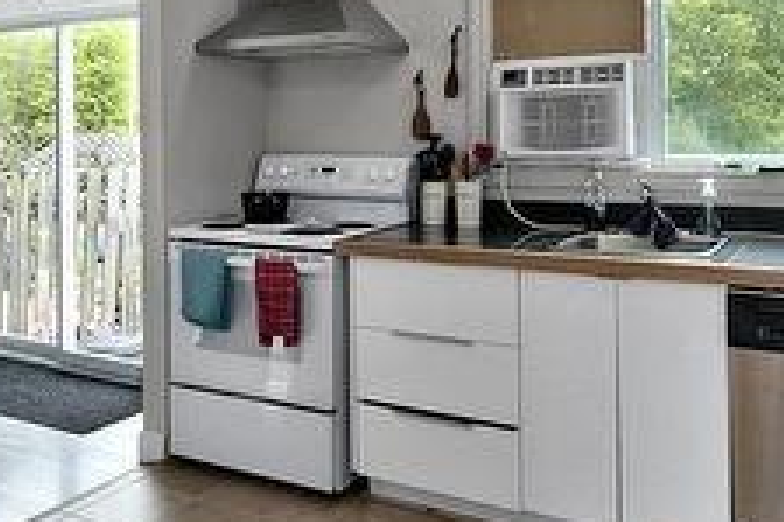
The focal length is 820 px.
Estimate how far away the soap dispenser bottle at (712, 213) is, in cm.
277.2
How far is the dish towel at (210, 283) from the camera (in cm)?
290.5
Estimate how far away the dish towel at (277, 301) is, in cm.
279.3
